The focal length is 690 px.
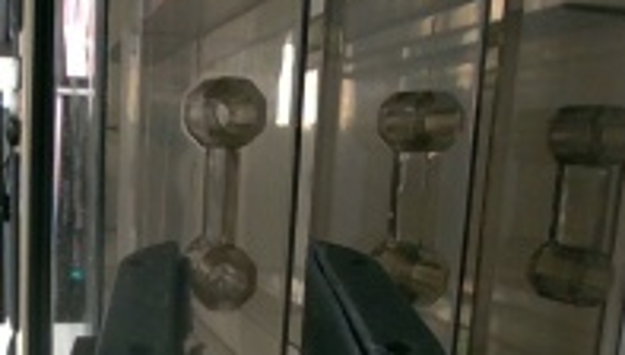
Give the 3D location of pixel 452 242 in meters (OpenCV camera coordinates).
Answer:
(0.021, 0.011, 0.114)

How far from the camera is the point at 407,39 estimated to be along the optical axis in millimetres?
103

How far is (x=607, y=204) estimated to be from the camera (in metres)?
0.14

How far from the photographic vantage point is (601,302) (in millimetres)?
142

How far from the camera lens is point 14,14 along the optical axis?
1.33m

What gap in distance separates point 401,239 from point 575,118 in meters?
0.05

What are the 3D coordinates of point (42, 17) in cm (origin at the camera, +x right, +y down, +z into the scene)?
(-42.0, -25.2, 104.7)

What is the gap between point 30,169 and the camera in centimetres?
111.2

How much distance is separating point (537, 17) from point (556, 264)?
0.04 meters

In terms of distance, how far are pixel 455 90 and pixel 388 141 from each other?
0.03 m

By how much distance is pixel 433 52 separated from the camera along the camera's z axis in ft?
0.34

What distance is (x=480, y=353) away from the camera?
5.03 inches

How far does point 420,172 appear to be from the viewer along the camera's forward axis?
0.348 feet

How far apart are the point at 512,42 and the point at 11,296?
1.54 metres
